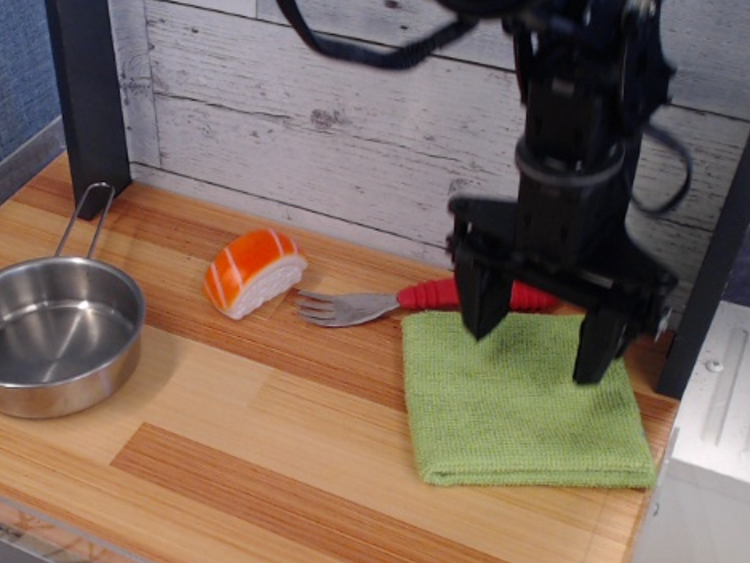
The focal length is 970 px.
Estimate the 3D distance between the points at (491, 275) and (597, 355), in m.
0.060
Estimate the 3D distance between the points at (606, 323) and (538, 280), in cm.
3.9
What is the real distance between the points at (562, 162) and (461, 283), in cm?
8.9
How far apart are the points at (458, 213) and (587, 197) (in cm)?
6.8
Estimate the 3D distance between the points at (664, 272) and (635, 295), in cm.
1.4
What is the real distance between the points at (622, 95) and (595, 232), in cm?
7.5
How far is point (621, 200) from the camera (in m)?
0.406
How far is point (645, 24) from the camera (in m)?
0.322
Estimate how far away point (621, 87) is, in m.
0.333
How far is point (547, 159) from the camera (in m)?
0.371
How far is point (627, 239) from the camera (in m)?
0.403
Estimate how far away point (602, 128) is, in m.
0.355
